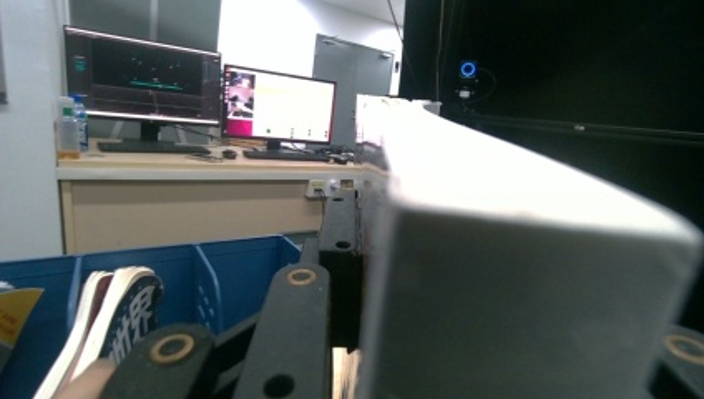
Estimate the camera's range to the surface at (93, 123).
~173.7 cm
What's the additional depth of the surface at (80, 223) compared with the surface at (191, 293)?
~93.4 cm
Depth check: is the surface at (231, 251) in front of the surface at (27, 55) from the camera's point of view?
Yes
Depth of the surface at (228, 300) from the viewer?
~34.5 cm
